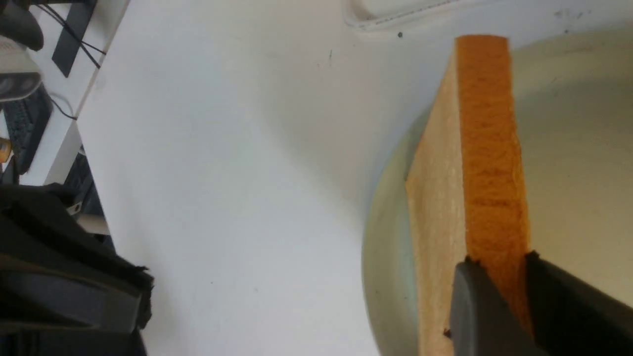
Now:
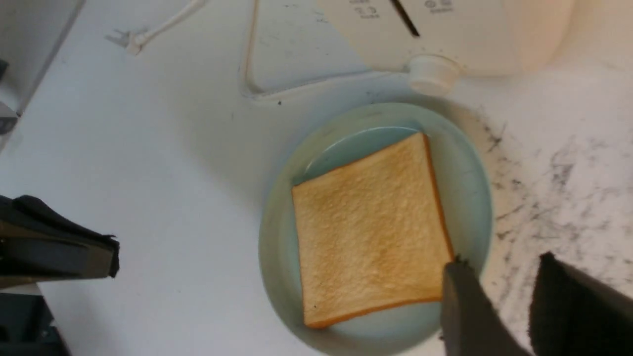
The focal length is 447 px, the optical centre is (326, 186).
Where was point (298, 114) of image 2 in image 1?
[430, 52]
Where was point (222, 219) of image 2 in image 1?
[312, 201]
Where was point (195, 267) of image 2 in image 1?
[276, 261]
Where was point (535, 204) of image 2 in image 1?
out of view
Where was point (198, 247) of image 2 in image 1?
[280, 235]
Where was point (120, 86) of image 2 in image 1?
[200, 18]
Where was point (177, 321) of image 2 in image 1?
[253, 328]
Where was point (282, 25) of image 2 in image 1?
out of view
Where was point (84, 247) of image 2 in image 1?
moved
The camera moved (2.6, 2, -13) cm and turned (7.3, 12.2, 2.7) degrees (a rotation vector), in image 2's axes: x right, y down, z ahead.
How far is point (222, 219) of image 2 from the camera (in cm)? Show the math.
Same point in image 1: (312, 201)
Lens distortion: small
Without the rotation = (312, 201) rotated by (-7.3, -12.2, -2.7) degrees = (216, 263)
Disparity in y = 263 - 219 = 44 px
Pixels from centre = 263 - 186 = 77 px
Depth = (focal length · move down - pixels from centre · move ahead) / disparity = (447 · 2 - 77 · (-13)) / 44 = (894 - (-1001)) / 44 = 1895 / 44 = 43.1 cm
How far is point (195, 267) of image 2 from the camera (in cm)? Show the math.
Same point in image 1: (276, 261)
Lens distortion: small
Without the rotation = (276, 261) rotated by (-7.3, -12.2, -2.7) degrees = (178, 331)
Disparity in y = 331 - 267 = 64 px
Pixels from centre = 331 - 186 = 145 px
Depth = (focal length · move down - pixels from centre · move ahead) / disparity = (447 · 2 - 145 · (-13)) / 64 = (894 - (-1885)) / 64 = 2779 / 64 = 43.4 cm
